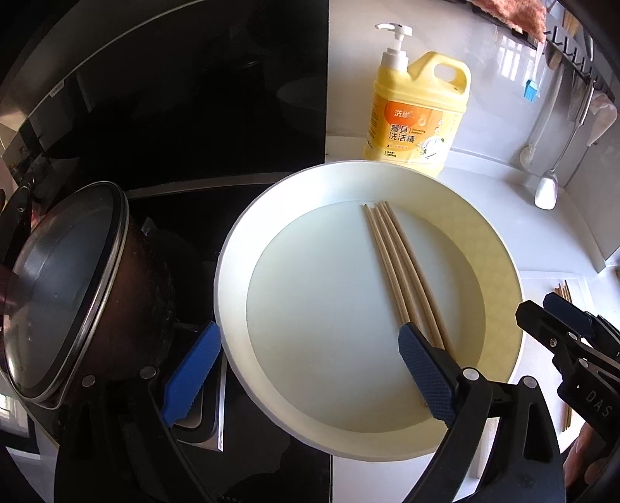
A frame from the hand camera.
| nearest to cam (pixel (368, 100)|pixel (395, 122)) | pixel (395, 122) |
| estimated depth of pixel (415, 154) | 30.3 centimeters |
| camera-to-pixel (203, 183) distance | 35.3 centimeters |
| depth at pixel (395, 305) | 21.9 centimeters |
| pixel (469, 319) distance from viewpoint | 20.8 centimeters |
